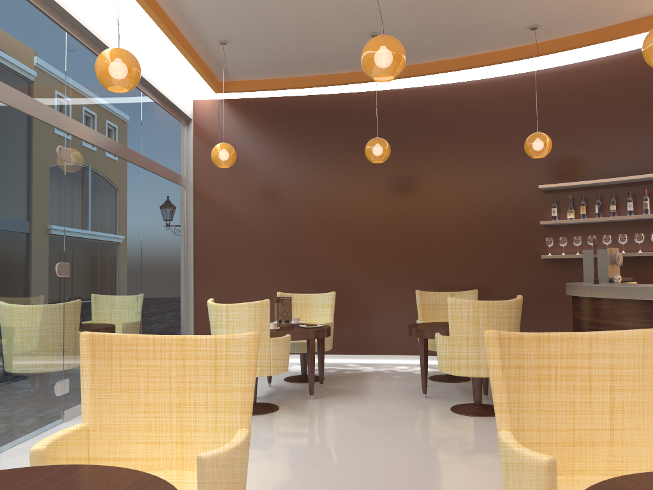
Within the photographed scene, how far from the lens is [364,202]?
312 inches

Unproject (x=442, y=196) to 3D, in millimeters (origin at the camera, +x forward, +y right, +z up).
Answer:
(7688, 1573, 663)

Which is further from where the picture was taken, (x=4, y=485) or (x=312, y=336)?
(x=312, y=336)

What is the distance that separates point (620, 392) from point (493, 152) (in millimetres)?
5744

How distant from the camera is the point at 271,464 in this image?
3.66 metres

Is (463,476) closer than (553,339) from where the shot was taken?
No

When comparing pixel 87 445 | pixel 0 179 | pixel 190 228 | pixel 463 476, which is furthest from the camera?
pixel 190 228

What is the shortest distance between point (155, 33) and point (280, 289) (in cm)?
368

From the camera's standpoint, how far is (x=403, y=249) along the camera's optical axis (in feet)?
25.6

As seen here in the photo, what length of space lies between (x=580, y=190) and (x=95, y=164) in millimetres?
5561

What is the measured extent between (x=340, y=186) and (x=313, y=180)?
404 millimetres

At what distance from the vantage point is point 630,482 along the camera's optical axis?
146 cm

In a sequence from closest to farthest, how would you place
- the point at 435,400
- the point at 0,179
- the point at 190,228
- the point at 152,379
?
the point at 152,379
the point at 0,179
the point at 435,400
the point at 190,228

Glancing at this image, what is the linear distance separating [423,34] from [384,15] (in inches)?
28.0

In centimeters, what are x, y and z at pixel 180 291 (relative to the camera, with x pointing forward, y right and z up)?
(784, -202, -65)

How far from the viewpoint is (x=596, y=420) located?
2.15 m

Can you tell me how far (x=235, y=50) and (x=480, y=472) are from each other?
18.3 feet

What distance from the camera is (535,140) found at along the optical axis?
20.5ft

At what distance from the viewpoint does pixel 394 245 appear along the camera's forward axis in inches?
308

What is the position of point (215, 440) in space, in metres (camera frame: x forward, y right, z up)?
(2.19, -0.43, -0.76)

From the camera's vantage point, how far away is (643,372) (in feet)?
6.89

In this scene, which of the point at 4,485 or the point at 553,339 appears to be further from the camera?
the point at 553,339

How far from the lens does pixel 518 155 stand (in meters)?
7.34
